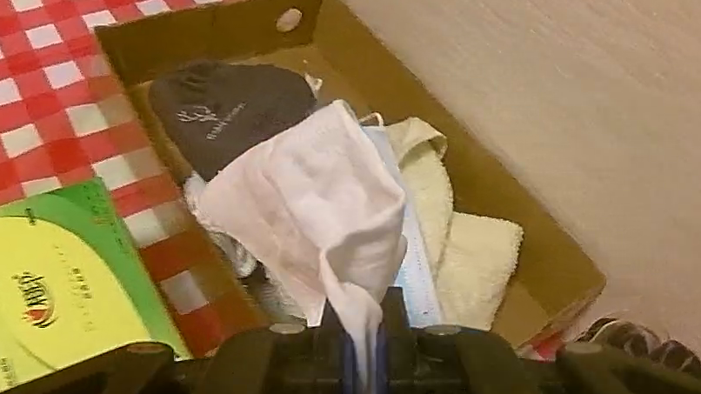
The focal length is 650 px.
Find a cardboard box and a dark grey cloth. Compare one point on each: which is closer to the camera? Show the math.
Cardboard box: at (552, 236), depth: about 43.2 cm
Dark grey cloth: at (230, 114), depth: about 35.4 cm
Comparison: 35.4 < 43.2
Closer: dark grey cloth
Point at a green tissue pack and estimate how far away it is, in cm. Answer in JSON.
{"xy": [56, 279], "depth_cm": 27.4}
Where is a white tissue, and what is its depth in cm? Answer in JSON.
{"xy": [317, 201], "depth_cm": 14.6}
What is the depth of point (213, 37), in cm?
51.0
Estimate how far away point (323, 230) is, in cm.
14.0
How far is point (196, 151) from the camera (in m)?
0.343
